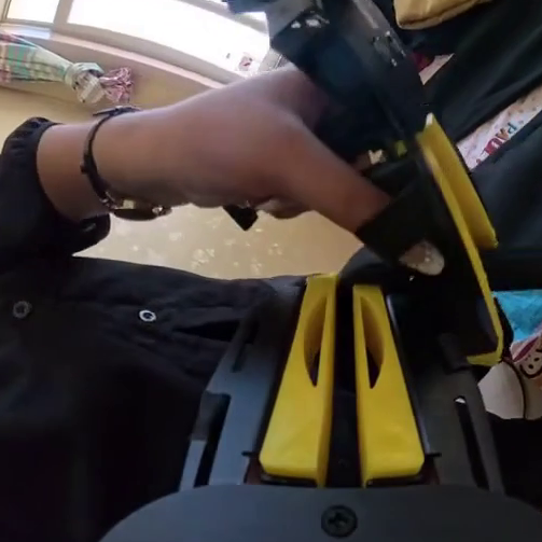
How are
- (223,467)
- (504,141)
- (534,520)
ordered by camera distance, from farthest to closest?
(504,141) > (223,467) > (534,520)

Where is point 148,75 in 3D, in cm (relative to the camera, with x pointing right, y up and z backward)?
(-73.6, 108.5, -147.2)

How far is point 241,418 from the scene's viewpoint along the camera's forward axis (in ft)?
0.228

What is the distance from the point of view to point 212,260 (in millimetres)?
1372

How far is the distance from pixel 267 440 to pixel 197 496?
0.070ft

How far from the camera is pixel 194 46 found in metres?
1.520

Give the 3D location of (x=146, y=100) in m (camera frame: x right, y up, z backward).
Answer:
(-0.768, 0.986, -1.582)

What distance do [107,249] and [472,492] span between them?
4.362 ft

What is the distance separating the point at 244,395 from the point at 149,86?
194.0 cm

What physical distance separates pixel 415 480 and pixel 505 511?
22 mm

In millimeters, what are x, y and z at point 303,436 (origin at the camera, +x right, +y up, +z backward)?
(6, -38, -63)

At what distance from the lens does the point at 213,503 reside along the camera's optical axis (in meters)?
0.047

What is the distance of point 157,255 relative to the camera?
125.2cm

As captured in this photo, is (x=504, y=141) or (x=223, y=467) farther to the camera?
(x=504, y=141)

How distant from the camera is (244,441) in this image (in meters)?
0.064

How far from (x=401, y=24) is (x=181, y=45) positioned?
149.0cm

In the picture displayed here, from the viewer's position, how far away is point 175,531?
0.140 ft

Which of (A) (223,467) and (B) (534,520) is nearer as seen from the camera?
(B) (534,520)

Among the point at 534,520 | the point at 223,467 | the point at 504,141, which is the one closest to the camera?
the point at 534,520

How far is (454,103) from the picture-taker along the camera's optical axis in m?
0.467

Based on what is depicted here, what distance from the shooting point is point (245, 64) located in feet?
5.153
